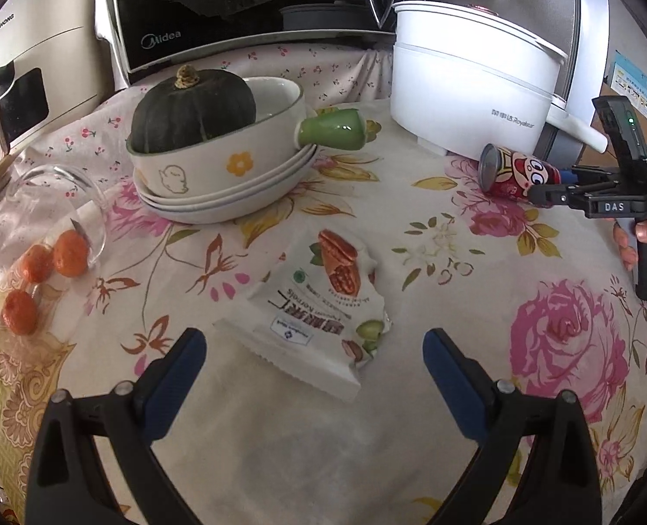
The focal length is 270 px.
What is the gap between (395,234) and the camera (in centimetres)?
18.5

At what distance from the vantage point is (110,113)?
0.185m

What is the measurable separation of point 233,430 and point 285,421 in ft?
0.084

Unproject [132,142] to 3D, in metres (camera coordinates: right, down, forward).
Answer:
(-0.136, -0.086, 0.140)

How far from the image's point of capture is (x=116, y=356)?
0.119 m

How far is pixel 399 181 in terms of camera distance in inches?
9.02

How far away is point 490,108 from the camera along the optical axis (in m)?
0.195

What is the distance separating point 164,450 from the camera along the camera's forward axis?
0.298 feet

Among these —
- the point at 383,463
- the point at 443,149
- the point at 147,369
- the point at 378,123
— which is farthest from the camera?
the point at 378,123

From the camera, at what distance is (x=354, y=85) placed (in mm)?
365

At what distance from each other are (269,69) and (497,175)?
0.939ft

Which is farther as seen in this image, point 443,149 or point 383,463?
point 443,149

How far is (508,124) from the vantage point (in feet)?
0.657

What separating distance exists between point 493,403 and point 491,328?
0.092 meters

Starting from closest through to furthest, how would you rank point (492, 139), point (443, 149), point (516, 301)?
point (516, 301), point (492, 139), point (443, 149)

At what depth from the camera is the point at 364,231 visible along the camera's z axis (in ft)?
0.612

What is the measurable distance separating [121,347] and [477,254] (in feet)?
0.819

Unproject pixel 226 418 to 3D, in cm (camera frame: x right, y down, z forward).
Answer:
(-4.6, 7.6, 10.7)

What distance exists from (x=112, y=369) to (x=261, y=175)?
0.157 metres

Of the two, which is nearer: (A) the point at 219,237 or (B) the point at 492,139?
(A) the point at 219,237

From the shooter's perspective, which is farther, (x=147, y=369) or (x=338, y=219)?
(x=338, y=219)

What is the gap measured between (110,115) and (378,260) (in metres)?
0.308

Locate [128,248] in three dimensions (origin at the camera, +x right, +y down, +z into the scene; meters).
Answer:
(-0.159, -0.011, 0.176)
